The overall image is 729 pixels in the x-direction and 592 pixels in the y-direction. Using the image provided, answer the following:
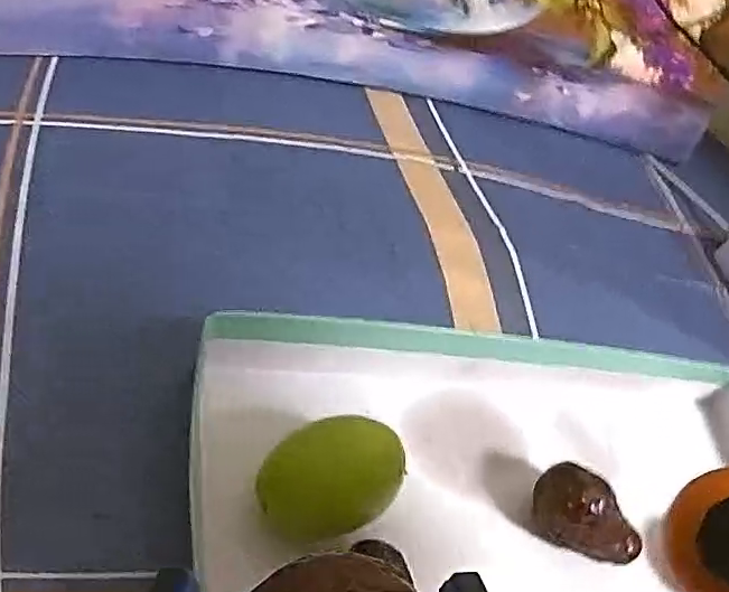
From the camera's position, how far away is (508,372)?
0.297m

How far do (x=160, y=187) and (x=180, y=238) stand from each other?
34 mm

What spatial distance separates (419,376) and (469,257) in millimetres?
83

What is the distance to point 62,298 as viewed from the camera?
0.252 metres

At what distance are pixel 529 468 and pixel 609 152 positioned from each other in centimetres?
30.9

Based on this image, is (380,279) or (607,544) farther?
(380,279)

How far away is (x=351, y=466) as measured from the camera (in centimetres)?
21.2

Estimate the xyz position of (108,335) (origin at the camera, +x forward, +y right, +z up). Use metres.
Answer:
(0.250, -0.098, -0.013)

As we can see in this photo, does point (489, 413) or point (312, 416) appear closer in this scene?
point (312, 416)

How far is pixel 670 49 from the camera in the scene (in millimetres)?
461

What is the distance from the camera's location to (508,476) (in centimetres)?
27.3

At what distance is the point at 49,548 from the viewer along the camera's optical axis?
0.193 m

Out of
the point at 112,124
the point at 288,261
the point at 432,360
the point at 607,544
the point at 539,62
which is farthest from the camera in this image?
the point at 539,62

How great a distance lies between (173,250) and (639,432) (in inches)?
9.34

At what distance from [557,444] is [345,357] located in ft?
0.346

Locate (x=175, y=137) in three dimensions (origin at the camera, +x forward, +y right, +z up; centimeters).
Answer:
(33.4, -9.4, 8.3)

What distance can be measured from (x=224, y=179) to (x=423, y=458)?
0.530 ft

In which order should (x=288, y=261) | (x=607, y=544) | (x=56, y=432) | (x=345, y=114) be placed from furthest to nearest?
(x=345, y=114) > (x=288, y=261) > (x=607, y=544) > (x=56, y=432)

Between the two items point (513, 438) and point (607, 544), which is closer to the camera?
point (607, 544)

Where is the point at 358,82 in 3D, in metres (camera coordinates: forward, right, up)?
(0.423, -0.002, 0.136)

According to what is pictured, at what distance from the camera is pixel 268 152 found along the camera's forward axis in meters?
0.349

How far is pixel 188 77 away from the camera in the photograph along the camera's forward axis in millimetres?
374

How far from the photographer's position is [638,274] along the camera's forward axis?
0.404 meters
